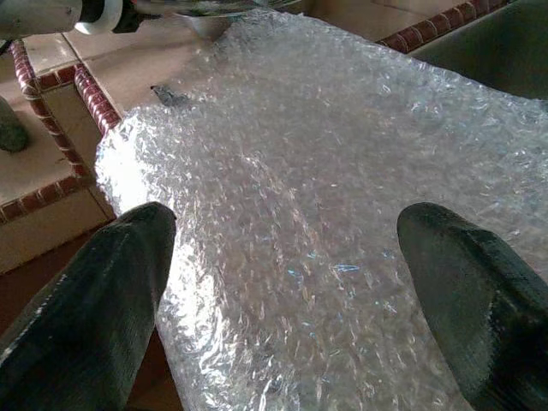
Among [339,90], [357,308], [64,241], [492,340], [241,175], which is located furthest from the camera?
[64,241]

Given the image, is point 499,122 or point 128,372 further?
point 499,122

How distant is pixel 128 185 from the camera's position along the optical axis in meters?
0.18

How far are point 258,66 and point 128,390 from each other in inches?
7.88

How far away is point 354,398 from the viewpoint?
0.09m

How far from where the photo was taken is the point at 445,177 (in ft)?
0.43

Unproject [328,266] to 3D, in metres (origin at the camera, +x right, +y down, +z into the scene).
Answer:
(0.019, 0.022, 0.118)

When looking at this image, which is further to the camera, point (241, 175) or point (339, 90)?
point (339, 90)

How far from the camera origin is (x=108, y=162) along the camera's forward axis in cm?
20.4

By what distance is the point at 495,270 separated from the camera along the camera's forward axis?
6.2 centimetres

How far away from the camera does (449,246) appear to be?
0.07 meters

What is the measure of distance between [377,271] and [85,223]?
417 mm

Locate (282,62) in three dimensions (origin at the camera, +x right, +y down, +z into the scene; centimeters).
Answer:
(0.6, -8.9, 21.7)

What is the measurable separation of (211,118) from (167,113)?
3.4cm

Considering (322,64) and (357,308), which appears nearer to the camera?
(357,308)

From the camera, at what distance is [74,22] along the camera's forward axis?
268mm

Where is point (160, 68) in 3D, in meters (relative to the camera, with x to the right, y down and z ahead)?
(-0.103, -0.122, 0.310)

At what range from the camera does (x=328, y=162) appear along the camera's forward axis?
0.497 ft

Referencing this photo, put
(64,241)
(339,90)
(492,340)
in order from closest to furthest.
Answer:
(492,340) < (339,90) < (64,241)

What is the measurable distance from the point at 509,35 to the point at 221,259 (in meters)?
0.41

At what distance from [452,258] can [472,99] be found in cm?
11.3

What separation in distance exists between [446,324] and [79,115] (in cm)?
38.8

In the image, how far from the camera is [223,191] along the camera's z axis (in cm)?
15.5
